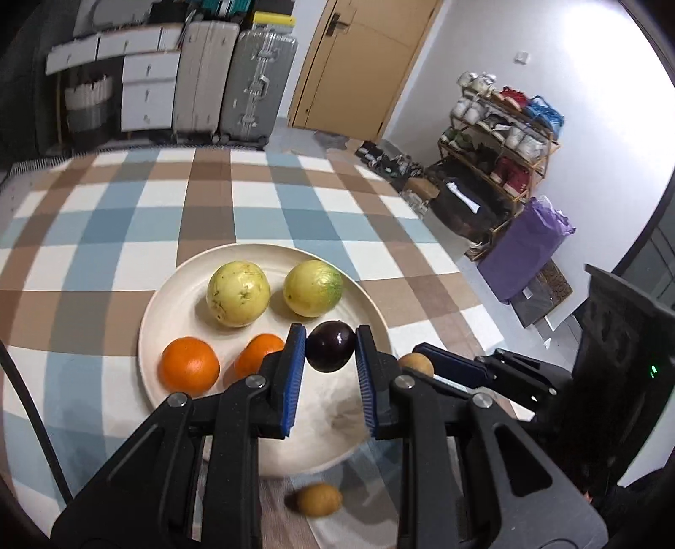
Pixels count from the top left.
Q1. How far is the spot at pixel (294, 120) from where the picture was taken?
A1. 193.9 cm

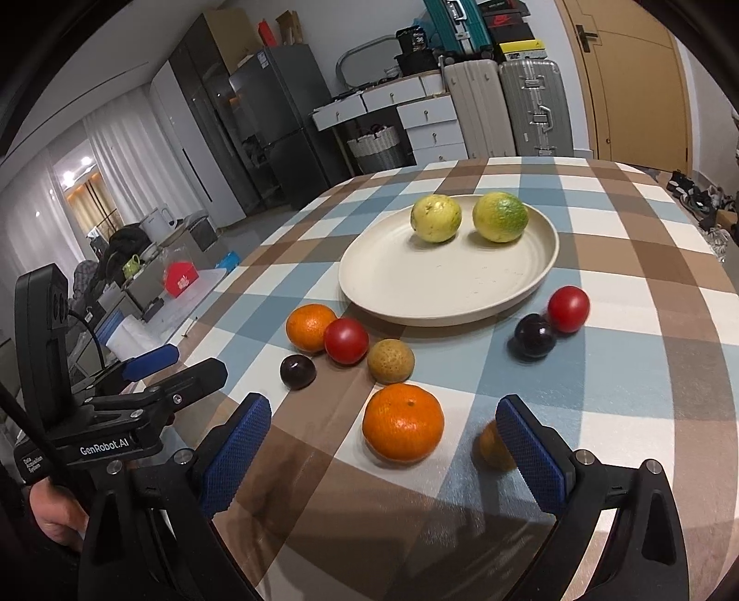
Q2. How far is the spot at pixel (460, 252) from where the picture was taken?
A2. 25.6 cm

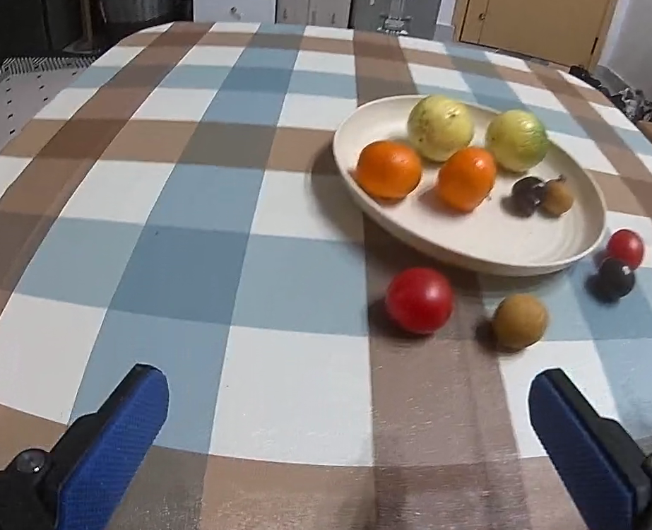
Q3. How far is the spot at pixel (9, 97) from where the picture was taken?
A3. 131.0 cm

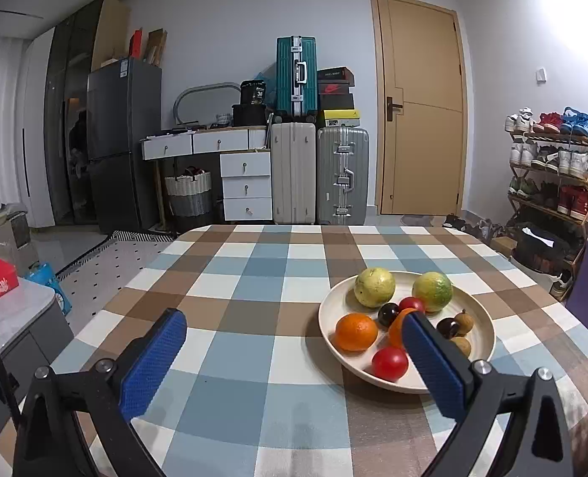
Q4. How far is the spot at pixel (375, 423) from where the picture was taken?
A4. 15.6 cm

